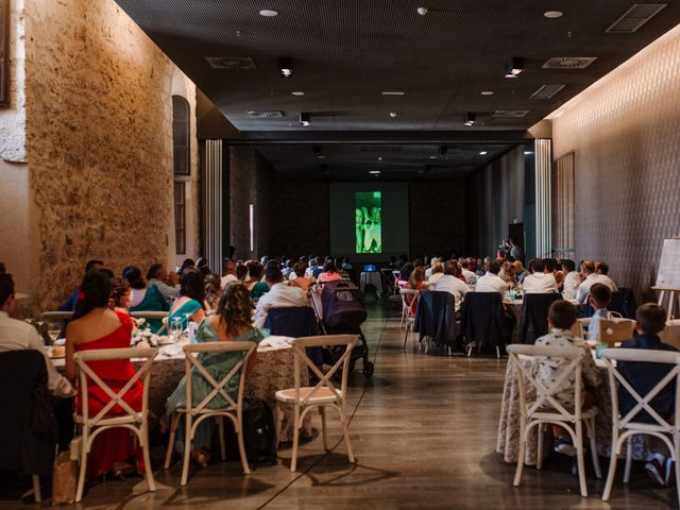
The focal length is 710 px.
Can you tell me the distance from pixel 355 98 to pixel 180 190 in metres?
4.50

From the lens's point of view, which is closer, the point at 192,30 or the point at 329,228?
the point at 192,30

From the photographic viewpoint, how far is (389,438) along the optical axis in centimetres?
525

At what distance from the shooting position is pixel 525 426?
4.21 metres

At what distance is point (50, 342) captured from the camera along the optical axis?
4855 millimetres

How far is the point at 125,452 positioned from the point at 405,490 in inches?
67.9

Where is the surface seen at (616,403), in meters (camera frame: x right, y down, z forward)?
(1.53, 0.82, 3.92)

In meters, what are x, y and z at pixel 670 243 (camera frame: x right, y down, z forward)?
(4.51, -0.15, 9.65)

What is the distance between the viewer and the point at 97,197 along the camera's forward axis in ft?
26.7

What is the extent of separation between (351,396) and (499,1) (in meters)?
4.28

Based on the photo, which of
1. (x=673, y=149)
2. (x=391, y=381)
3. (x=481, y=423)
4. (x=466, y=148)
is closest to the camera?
(x=481, y=423)

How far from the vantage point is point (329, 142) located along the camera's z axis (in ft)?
51.3

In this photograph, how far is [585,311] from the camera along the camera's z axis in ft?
27.5

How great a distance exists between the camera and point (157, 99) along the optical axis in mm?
10750

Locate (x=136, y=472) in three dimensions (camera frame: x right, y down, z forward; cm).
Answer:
(-128, 137, 446)

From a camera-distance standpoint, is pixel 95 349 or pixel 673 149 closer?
pixel 95 349

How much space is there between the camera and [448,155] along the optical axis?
2006 cm

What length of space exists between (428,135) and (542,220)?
10.5ft

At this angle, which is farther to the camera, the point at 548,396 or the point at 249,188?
the point at 249,188

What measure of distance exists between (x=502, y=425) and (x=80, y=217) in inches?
199

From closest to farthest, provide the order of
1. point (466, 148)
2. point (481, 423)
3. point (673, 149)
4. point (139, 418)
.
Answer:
point (139, 418), point (481, 423), point (673, 149), point (466, 148)

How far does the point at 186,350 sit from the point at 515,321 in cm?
630

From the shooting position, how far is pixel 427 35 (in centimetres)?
850
